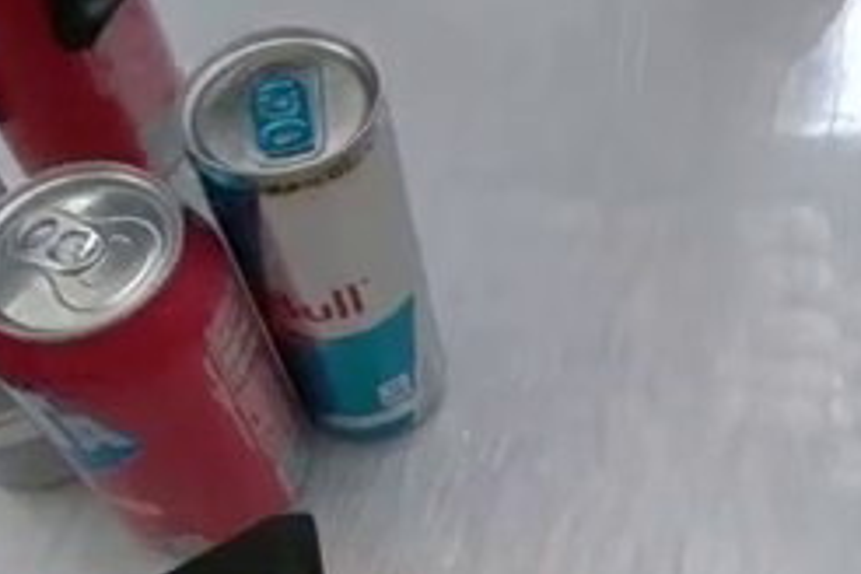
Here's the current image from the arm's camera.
Imagine a barrier running down the left edge of the frame. Which would be nearer to it sideways, the red can at (117, 316) or the silver-topped can at (288, 127)?
Answer:
the red can
Were the photo printed and hung upside down on a wall, which of the silver-topped can at (288, 127) or the red can at (117, 316) would be seen nearer the floor?
Answer:
the silver-topped can
To slide the silver-topped can at (288, 127) toward the centre of the photo, which side of it should I push, right or left?
Answer:
left
If the two vertical halves of the frame changed places, would the red can at (117, 316) be found to the right of the centre line?
Answer:
yes
